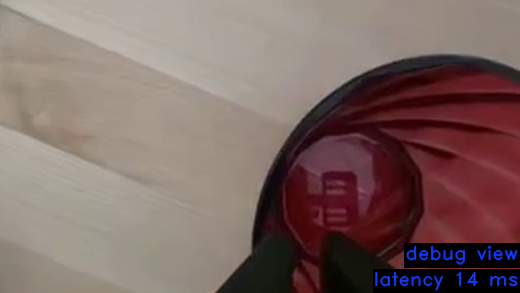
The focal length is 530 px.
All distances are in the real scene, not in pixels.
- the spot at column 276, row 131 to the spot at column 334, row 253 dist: 135 mm
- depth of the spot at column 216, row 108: 227 mm
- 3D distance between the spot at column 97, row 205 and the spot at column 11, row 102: 56 mm
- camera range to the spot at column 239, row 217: 230 mm
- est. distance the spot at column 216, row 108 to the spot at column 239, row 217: 47 mm
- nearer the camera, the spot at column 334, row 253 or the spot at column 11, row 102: The spot at column 334, row 253
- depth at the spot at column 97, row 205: 227 mm
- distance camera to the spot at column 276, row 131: 229 mm
